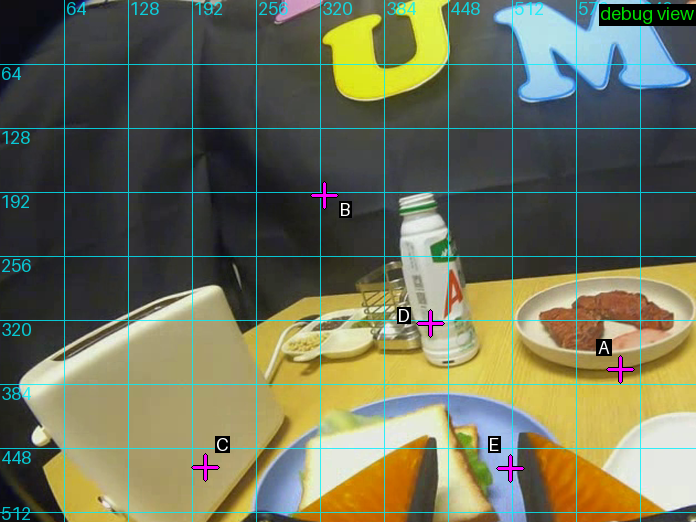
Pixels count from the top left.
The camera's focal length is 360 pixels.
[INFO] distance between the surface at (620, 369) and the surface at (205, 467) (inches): 14.4
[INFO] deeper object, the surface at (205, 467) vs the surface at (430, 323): surface at (430, 323)
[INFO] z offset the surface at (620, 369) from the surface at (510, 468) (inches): 2.4
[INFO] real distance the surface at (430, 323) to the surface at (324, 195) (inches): 21.5
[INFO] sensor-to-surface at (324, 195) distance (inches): 32.3
